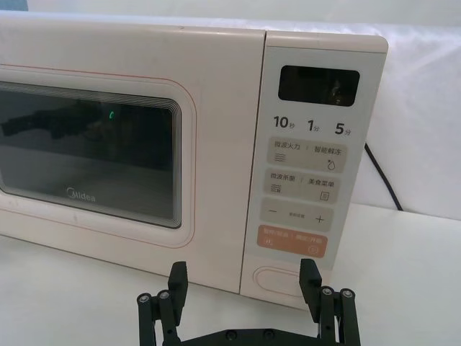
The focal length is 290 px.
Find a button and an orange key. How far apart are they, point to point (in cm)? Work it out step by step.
Button: pixel (284, 281), depth ~ 25.4 cm
Orange key: pixel (291, 241), depth ~ 23.7 cm
Gap in the image plane ~ 4.0 cm
Depth gap = 25.4 - 23.7 = 1.7 cm
Total distance = sqrt(gap in the image plane**2 + depth gap**2) = sqrt(4.0**2 + 1.7**2) = 4.3 cm
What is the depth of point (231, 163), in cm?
22.7
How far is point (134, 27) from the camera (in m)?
0.209
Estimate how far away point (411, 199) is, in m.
0.489
